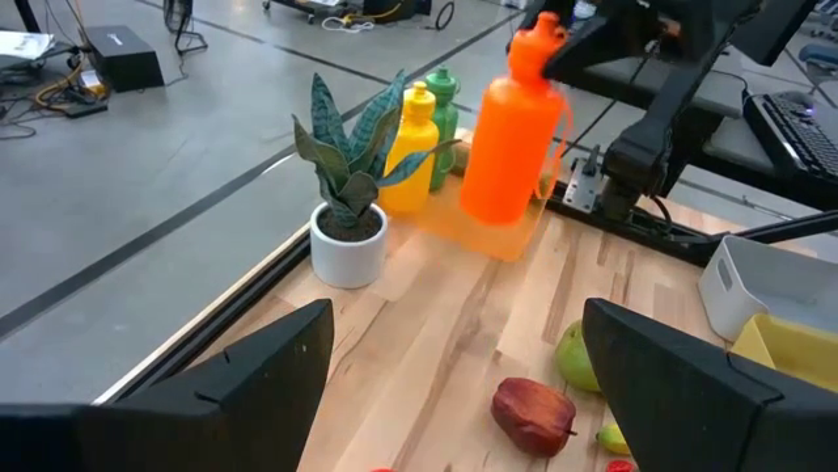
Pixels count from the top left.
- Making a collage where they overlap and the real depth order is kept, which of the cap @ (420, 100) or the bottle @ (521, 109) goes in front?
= the bottle
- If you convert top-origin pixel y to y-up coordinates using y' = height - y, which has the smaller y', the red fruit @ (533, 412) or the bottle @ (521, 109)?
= the red fruit
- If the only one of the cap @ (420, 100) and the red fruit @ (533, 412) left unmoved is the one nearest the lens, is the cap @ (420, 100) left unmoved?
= no
